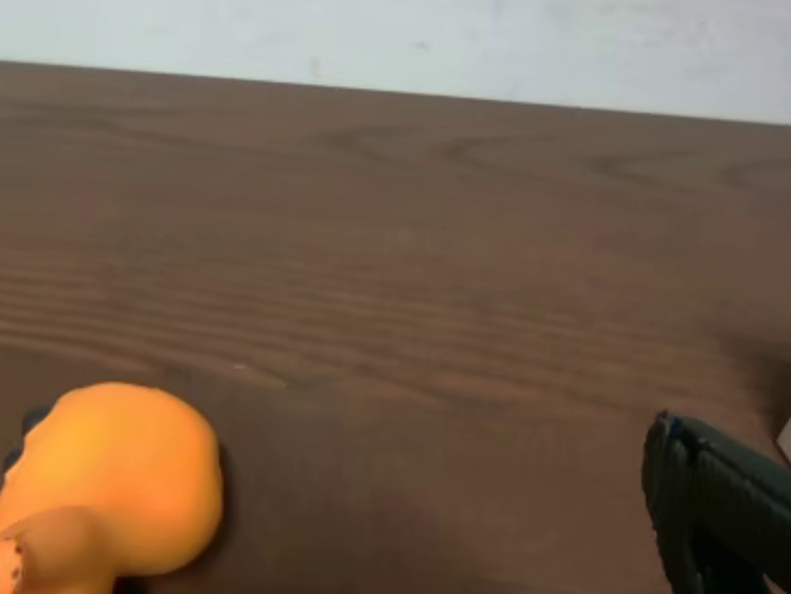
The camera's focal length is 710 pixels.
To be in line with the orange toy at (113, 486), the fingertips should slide 5.9 cm to the left.
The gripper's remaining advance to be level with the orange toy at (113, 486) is 8.2 cm.
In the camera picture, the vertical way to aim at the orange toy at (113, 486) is down.
